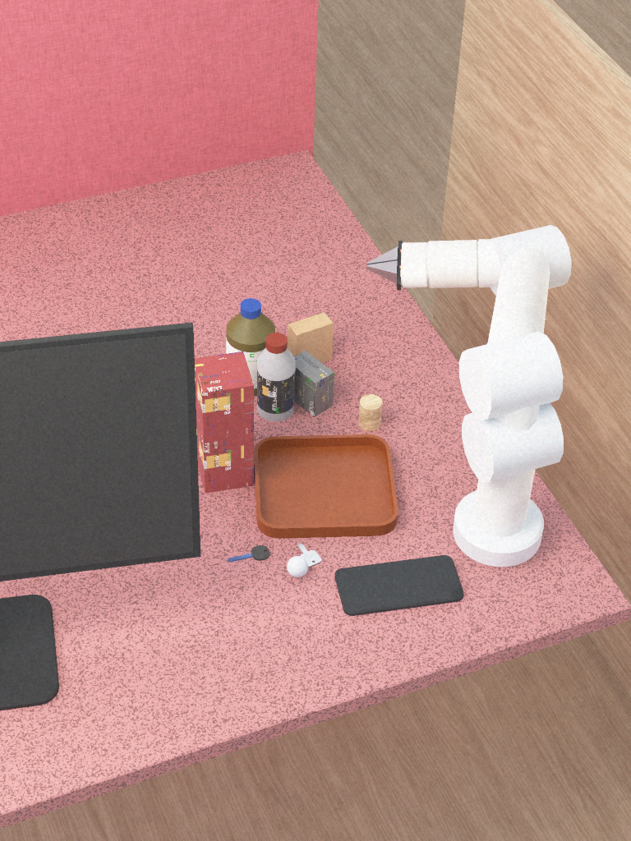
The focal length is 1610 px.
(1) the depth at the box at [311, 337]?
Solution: 236 centimeters
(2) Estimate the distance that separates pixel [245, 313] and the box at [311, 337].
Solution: 13 centimeters
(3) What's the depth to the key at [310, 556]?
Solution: 213 centimeters
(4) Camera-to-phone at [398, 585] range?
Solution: 209 centimeters
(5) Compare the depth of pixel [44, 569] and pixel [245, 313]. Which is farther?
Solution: pixel [245, 313]
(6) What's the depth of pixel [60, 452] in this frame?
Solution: 177 centimeters
